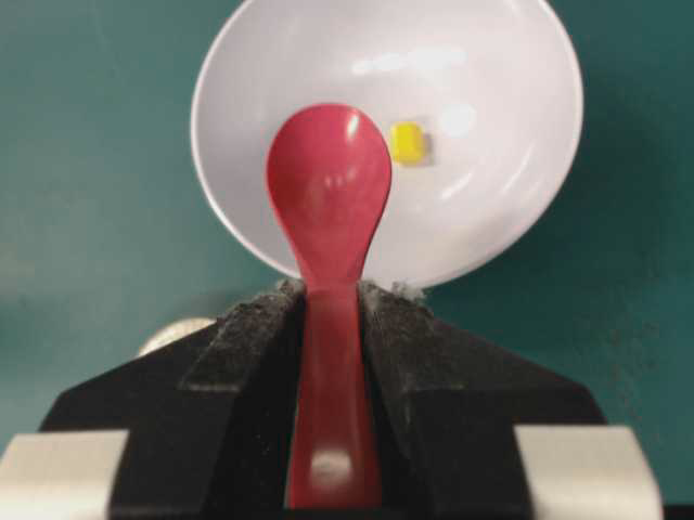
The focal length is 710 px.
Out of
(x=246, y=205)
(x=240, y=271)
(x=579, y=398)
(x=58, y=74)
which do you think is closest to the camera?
(x=579, y=398)

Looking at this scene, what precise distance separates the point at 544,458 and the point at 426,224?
24.3cm

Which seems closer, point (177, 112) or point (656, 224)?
point (656, 224)

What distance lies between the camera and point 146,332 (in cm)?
33.9

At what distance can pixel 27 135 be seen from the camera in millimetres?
384

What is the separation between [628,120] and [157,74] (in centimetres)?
24.3

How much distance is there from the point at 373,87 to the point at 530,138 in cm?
8.5

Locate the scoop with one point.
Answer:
[329, 178]

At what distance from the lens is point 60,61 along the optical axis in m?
0.395

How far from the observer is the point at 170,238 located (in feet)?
1.153

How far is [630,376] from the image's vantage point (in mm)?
297

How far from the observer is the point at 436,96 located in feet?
1.096

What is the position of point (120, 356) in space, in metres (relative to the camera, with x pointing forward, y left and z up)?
(0.337, 0.106, -0.041)

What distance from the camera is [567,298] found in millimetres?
311

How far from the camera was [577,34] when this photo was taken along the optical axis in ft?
1.148

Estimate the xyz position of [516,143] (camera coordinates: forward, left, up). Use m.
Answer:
(0.302, -0.075, 0.054)

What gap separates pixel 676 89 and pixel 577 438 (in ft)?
0.999

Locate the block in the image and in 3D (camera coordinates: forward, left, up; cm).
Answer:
[409,141], at (31.9, -3.0, 5.8)

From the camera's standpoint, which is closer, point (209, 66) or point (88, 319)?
point (209, 66)
